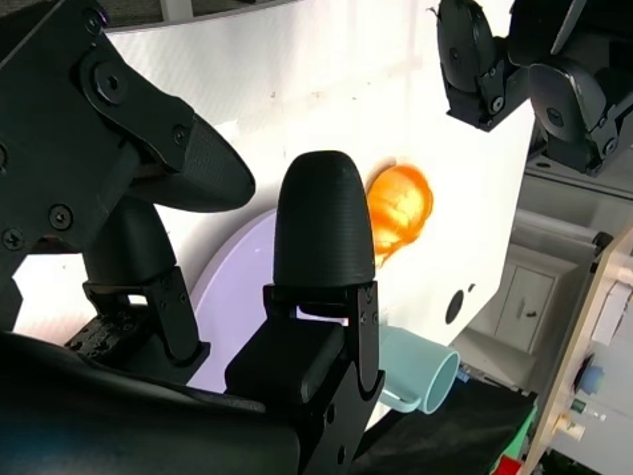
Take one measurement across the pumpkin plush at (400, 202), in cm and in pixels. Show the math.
True size: about 7.8 cm
Edges: (395, 164), (407, 245)
Size in the image = sqrt((407 - 395)^2 + (245 - 164)^2) = 82 px
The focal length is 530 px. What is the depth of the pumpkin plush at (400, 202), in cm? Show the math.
Depth = focal length * true size / size in the image = 530 * 7.8 / 82 = 50.4 cm
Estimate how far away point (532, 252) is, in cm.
226.0
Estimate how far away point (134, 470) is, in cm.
6.4
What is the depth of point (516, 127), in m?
0.743
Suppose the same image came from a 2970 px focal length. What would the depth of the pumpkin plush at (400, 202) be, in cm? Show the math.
Depth = focal length * true size / size in the image = 2970 * 7.8 / 82 = 282.5 cm
